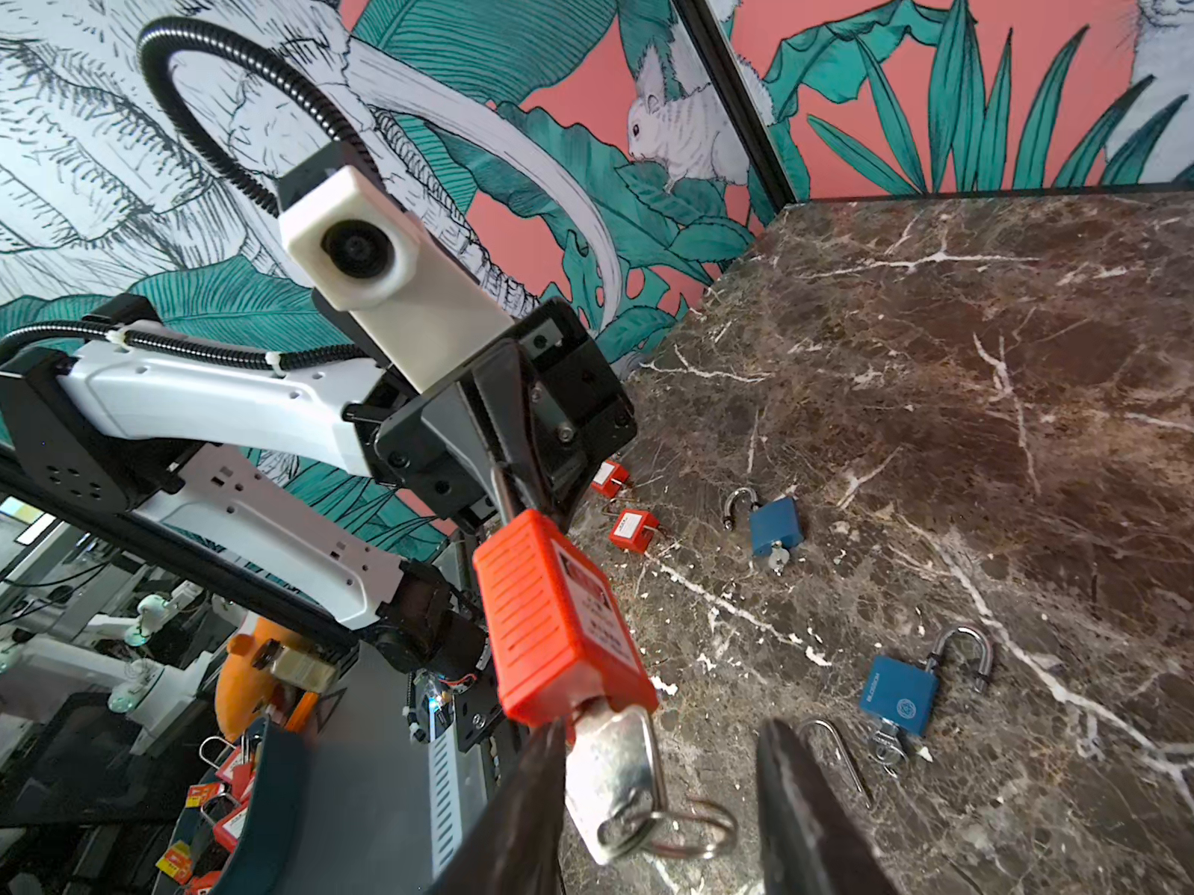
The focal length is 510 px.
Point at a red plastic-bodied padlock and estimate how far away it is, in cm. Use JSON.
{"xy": [565, 650], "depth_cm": 10.5}
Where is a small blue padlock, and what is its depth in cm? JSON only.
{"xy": [898, 694], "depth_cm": 30.7}
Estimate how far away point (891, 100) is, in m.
0.60
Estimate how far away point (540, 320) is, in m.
0.23
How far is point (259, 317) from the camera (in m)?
0.62
